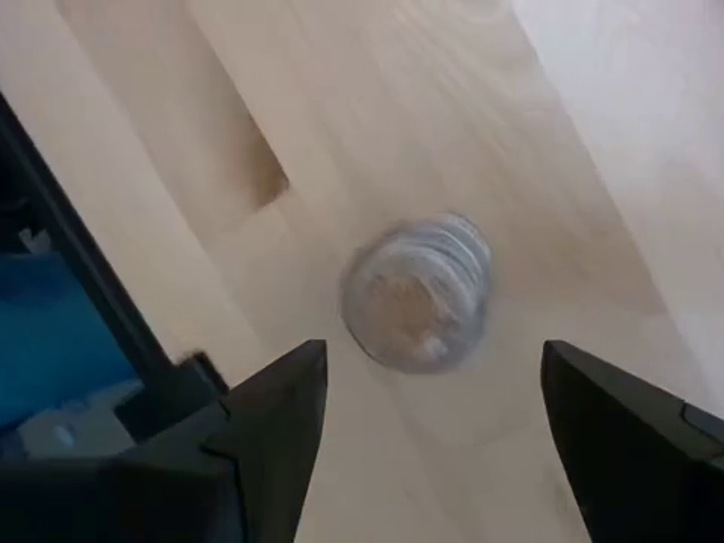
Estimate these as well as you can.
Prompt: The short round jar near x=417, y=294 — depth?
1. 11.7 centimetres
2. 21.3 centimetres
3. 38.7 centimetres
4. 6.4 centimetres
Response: 1.

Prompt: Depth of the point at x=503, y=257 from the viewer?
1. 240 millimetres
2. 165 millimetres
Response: 2.

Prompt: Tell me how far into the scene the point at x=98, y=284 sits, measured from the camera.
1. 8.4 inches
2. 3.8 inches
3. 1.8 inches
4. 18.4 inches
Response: 1.

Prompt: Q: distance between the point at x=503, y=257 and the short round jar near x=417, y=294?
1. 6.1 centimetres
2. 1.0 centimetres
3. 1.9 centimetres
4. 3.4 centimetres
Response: 1.

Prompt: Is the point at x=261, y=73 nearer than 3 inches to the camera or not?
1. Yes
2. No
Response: 2.

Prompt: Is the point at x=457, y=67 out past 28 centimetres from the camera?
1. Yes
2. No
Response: 2.

